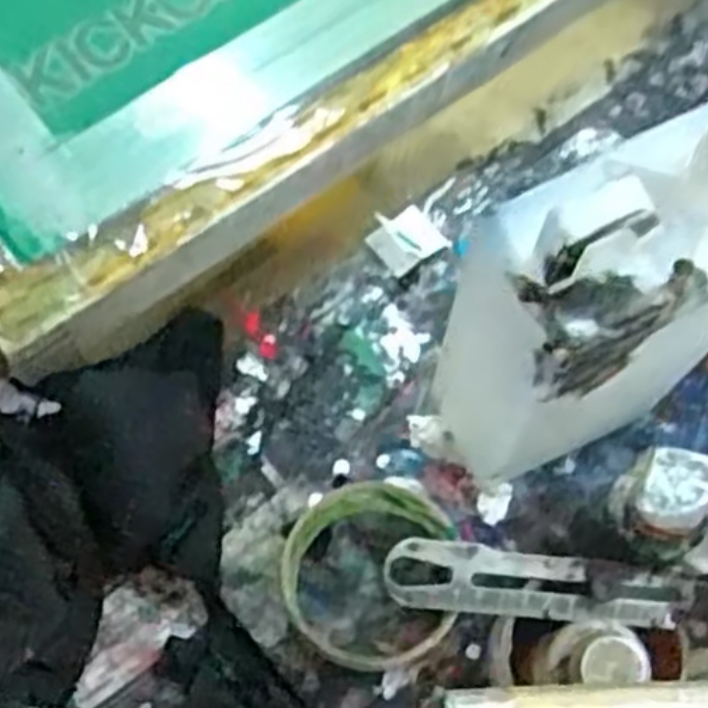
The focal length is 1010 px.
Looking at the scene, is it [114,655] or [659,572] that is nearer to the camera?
[659,572]

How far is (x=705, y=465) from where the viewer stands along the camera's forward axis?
0.39m

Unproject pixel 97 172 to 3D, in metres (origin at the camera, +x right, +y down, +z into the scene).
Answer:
(-0.130, -0.089, 0.530)

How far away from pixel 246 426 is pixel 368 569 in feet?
0.34

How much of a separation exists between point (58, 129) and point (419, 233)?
195 millimetres

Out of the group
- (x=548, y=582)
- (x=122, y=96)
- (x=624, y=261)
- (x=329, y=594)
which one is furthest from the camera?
(x=122, y=96)

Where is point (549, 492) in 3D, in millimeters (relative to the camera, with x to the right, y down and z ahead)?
(97, 70, 503)

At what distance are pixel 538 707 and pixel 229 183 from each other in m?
0.29

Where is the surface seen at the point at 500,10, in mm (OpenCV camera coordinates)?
(71, -164, 536)

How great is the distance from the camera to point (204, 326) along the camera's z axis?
1.734 ft

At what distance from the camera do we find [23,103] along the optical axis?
1.794 ft

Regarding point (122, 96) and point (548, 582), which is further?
point (122, 96)

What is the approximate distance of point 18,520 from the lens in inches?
19.40

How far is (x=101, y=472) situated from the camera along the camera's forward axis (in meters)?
0.51

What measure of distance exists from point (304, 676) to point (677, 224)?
274mm

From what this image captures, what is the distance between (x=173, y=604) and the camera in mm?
494

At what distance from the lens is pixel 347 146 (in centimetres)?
51.4

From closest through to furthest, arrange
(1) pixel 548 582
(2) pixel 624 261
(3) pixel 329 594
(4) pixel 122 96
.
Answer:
(2) pixel 624 261
(1) pixel 548 582
(3) pixel 329 594
(4) pixel 122 96

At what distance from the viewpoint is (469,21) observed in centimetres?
53.3

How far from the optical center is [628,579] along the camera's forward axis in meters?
0.44

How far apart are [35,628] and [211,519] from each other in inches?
3.99

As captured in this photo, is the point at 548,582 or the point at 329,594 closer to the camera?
the point at 548,582

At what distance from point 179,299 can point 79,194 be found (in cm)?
7.2
